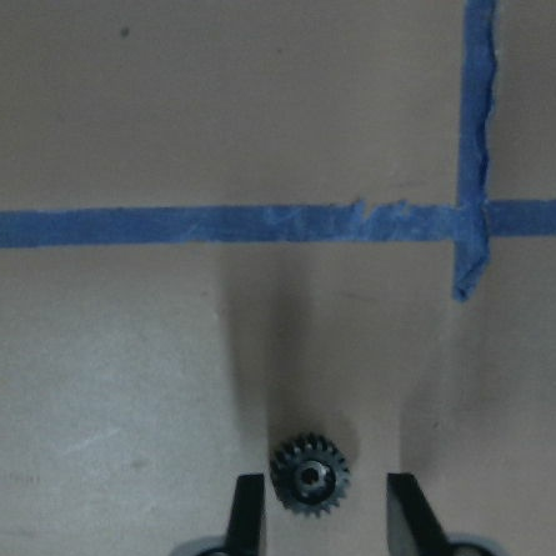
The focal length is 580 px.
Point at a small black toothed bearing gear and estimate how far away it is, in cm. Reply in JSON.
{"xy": [309, 467], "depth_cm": 16.8}
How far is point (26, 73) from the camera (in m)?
0.154
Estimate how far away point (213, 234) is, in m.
0.161
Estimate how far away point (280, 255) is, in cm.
16.2
